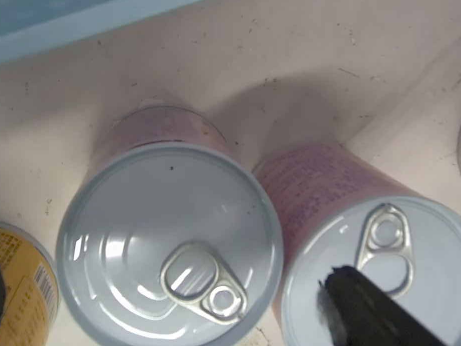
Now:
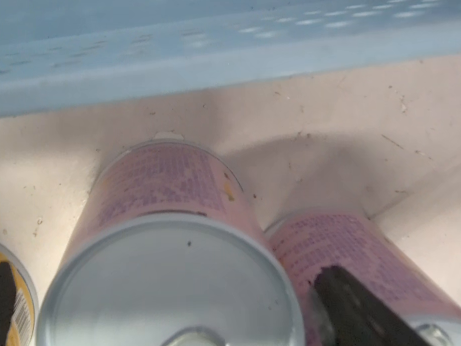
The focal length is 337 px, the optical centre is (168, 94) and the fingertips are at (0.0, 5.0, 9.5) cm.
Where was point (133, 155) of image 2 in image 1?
[121, 123]
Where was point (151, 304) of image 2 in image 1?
[148, 225]
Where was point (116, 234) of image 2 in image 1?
[109, 170]
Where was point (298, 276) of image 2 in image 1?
[279, 197]
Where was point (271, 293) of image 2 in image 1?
[247, 199]
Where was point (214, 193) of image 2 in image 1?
[191, 130]
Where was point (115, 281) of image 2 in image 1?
[116, 211]
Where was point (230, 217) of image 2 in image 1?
[205, 142]
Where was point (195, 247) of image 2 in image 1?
[177, 170]
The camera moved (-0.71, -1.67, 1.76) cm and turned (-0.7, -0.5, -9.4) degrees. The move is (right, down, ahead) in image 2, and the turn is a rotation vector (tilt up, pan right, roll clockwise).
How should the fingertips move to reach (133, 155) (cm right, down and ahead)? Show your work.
Same point in image 1: (121, 123)
Lens distortion: small
Without the rotation = (121, 123) rotated by (0.7, 0.5, 9.4) degrees = (120, 111)
Parallax in y = 111 - 155 = -44 px
Pixels from centre = 111 - 94 = 17 px
Depth = (focal length × move down - pixels from centre × move ahead) / parallax = (337 × (-1.67) - 17 × 1.76) / (-44) = (-562.79 - 29.92) / (-44) = -592.71 / (-44) = 13.5 cm
Right of the camera = (x - centre x) × depth / focal length = (133 - 168) × 13.5 / 337 = -1.4 cm
Down from the camera = (y - centre y) × depth / focal length = (155 - 94) × 13.5 / 337 = 2.4 cm
Offset = (right, down, depth) - fingertips = (-1.4, 2.4, 13.5) - (0.0, 5.0, 9.5) = (-1.4, -2.6, 4.0) cm
If I closed now, would that point be between the fingertips? no
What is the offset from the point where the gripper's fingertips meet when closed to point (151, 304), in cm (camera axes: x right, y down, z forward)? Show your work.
Same point in image 1: (148, 225)
Lens distortion: small
Without the rotation = (148, 225) rotated by (0.7, 0.5, 9.4) degrees = (130, 215)
Parallax in y = 215 - 304 = -89 px
Pixels from centre = 215 - 94 = 121 px
Depth = (focal length × move down - pixels from centre × move ahead) / parallax = (337 × (-1.67) - 121 × 1.76) / (-89) = (-562.79 - 212.96) / (-89) = -775.75 / (-89) = 8.7 cm
Right of the camera ≈ -0.4 cm
Down from the camera ≈ 5.1 cm
Offset = (right, down, depth) - fingertips = (-0.4, 5.1, 8.7) - (0.0, 5.0, 9.5) = (-0.4, 0.1, -0.8) cm
If I closed now, would that point be between the fingertips? yes
